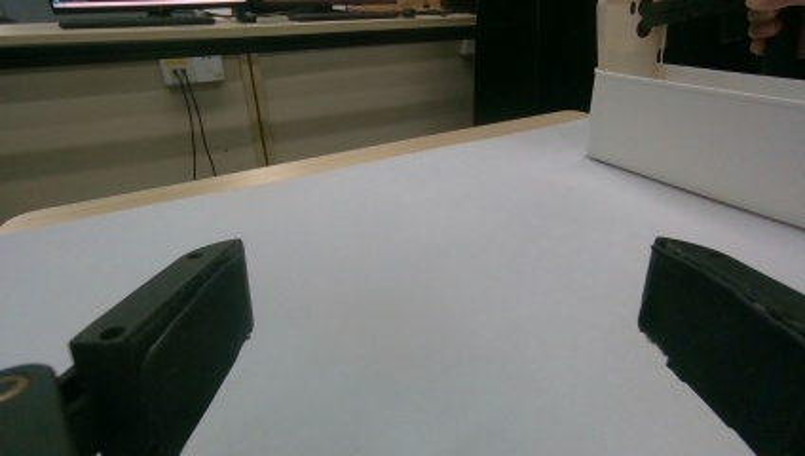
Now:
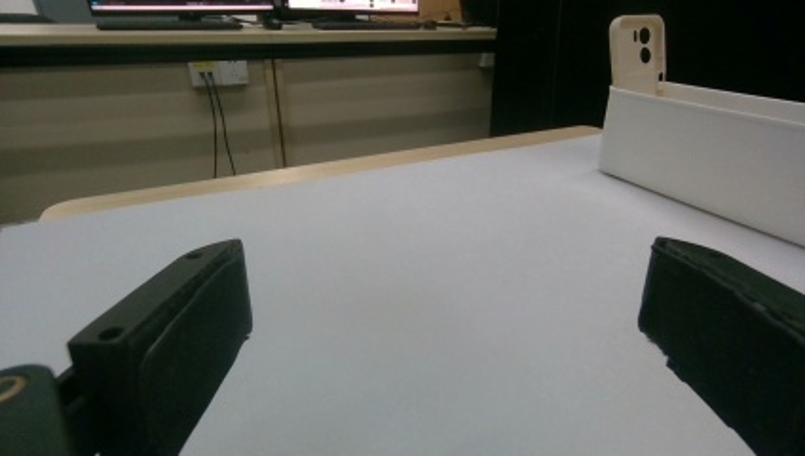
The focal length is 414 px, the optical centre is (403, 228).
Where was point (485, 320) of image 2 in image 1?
[478, 323]
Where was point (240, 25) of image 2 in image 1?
[212, 19]
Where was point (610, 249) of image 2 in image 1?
[604, 240]
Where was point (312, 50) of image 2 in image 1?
[288, 43]
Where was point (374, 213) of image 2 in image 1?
[358, 212]
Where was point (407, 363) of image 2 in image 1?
[397, 376]
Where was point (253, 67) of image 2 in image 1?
[228, 62]
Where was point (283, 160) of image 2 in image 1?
[265, 158]
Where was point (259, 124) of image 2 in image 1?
[238, 121]
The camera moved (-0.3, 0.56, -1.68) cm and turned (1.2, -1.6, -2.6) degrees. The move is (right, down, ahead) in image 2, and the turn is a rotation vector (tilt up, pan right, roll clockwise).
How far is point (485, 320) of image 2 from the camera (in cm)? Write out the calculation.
In image 1: (478, 323)
Lens distortion: small
Without the rotation = (478, 323) rotated by (-1.2, 1.6, 2.6) degrees = (486, 336)
Disparity in y = 336 - 320 = 16 px
Pixels from centre = 336 - 228 = 108 px
Depth = (focal length · move down - pixels from centre · move ahead) / disparity = (414 · 0.56 - 108 · (-1.68)) / 16 = (231.84 - (-181.44)) / 16 = 413.28 / 16 = 25.8 cm
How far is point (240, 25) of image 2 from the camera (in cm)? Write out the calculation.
In image 1: (212, 19)
Lens distortion: small
Without the rotation = (212, 19) rotated by (-1.2, 1.6, 2.6) degrees = (237, 24)
Disparity in x = 237 - 240 = -3 px, too small to triangulate
Depth ≈ 143.3 cm
